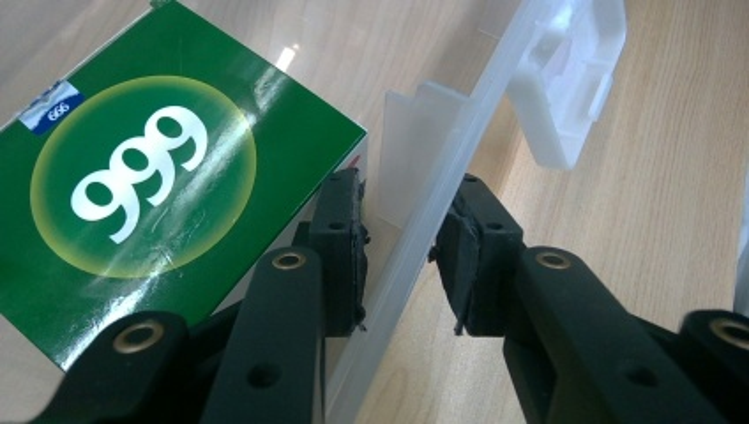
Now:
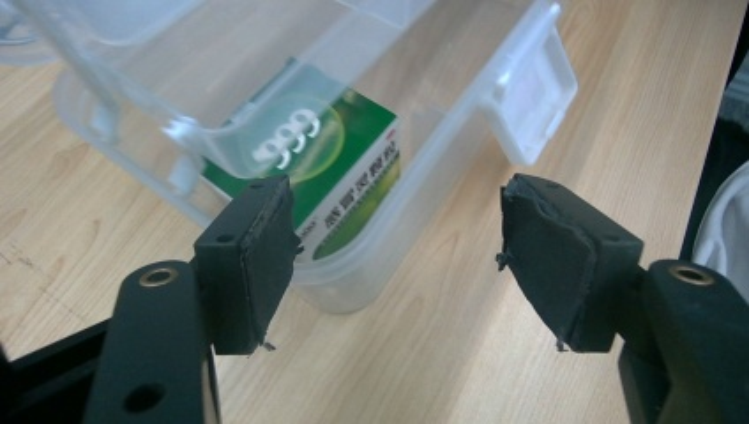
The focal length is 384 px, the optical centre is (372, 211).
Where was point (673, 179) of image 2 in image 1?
[720, 154]
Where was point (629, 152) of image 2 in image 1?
[662, 120]
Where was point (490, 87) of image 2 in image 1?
[530, 39]
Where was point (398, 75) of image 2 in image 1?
[337, 18]
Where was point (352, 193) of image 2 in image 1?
hidden
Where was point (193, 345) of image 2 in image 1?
on the gripper
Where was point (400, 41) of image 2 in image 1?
out of view
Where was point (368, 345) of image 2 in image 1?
out of view
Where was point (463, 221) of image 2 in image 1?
hidden
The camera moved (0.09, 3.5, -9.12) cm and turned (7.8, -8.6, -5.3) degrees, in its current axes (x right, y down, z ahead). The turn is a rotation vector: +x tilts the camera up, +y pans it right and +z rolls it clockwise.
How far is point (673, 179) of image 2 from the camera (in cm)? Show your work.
In image 1: (720, 154)
Lens distortion: small
With the camera's turn undone = (720, 154) rotated by (-7.8, 8.6, 5.3) degrees = (842, 242)
Shift in x = 842 - 673 = 169 px
Pixels from centre = 842 - 372 = 470 px
Depth = (focal length * move right - pixels from centre * move ahead) / shift = (384 * 0.09 - 470 * (-9.12)) / 169 = (34.56 - (-4286.4)) / 169 = 4320.96 / 169 = 25.6 cm
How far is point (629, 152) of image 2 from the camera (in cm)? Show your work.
In image 1: (662, 120)
Lens distortion: small
With the camera's turn undone = (662, 120) rotated by (-7.8, 8.6, 5.3) degrees = (764, 198)
Shift in x = 764 - 629 = 135 px
Pixels from centre = 764 - 372 = 392 px
Depth = (focal length * move right - pixels from centre * move ahead) / shift = (384 * 0.09 - 392 * (-9.12)) / 135 = (34.56 - (-3575.04)) / 135 = 3609.6 / 135 = 26.7 cm
